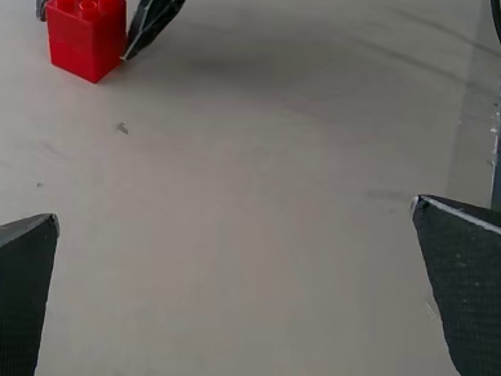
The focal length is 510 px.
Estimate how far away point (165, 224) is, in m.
0.201
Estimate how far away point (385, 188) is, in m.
0.229
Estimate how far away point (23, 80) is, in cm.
24.8
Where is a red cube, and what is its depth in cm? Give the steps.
Pixel: (84, 16)
Endpoints: (48, 31), (124, 31)
Size in the image = 124 - 48 = 76 px
True size ≈ 3.8 cm
Depth = focal length × true size / size in the image = 510 × 3.8 / 76 = 25.5 cm
